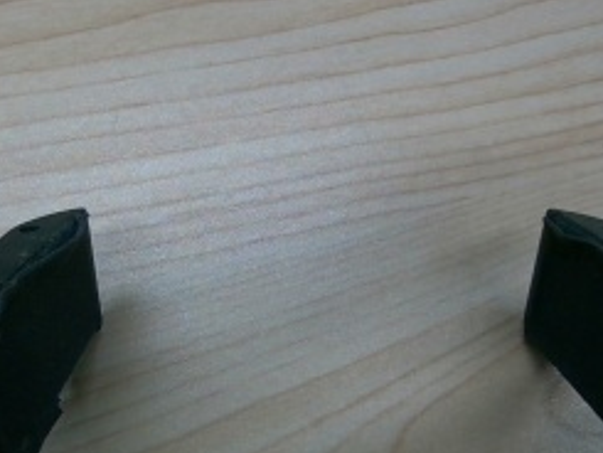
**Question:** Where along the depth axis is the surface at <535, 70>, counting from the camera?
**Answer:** 154 millimeters

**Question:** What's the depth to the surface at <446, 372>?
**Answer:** 128 millimeters

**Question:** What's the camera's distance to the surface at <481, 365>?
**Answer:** 130 millimeters

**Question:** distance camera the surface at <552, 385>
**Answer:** 130 millimeters

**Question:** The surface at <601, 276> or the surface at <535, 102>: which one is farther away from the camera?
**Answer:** the surface at <535, 102>

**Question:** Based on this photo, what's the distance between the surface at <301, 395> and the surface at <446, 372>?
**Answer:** 35 millimeters

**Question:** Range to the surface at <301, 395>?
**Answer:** 123 millimeters

